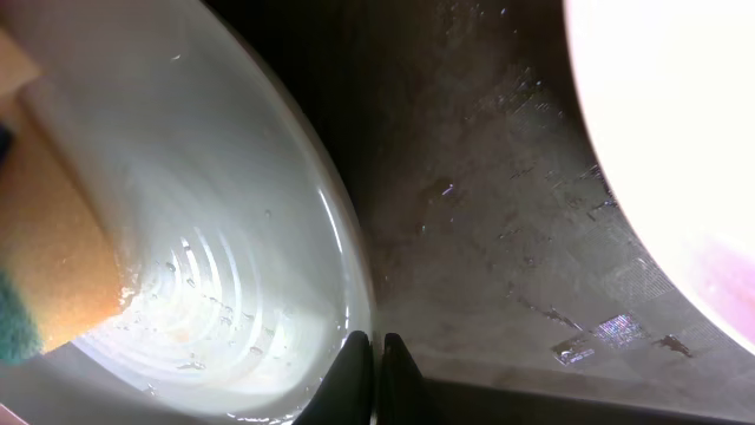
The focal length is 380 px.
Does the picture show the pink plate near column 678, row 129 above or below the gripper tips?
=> above
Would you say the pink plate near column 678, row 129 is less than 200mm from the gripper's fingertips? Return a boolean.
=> true
